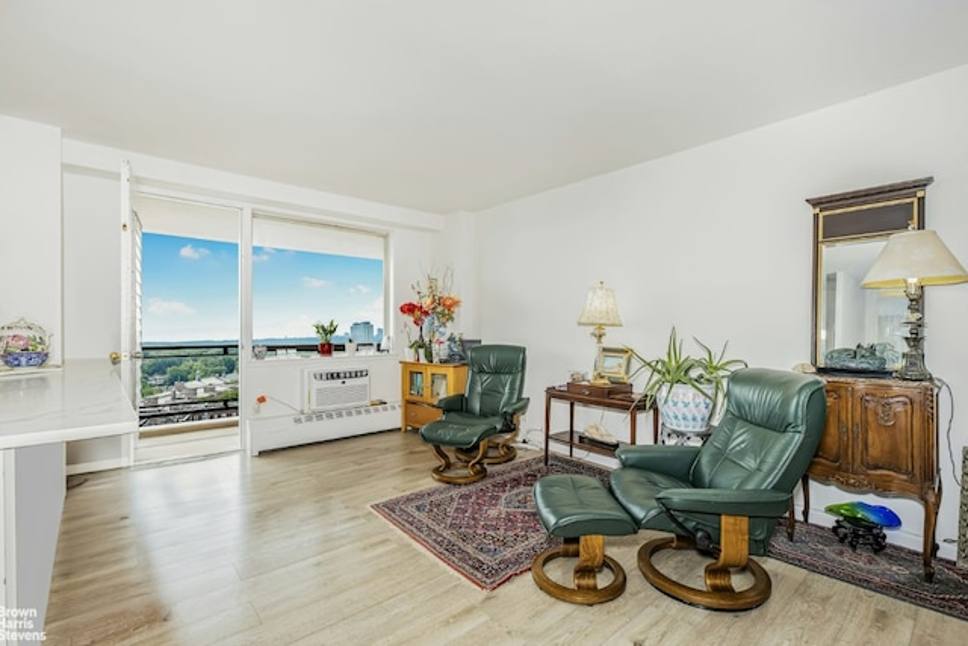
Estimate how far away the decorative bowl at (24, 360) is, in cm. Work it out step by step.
Edges: (0, 359), (48, 357)
Physical size ≈ 29.7 cm
Size in the image = √((48 − 0)² + (359 − 357)²) = 48 px
Focal length ≈ 450 px
Depth = focal length × physical size ÷ size in the image = 450 × 29.7 ÷ 48 = 278.4 cm
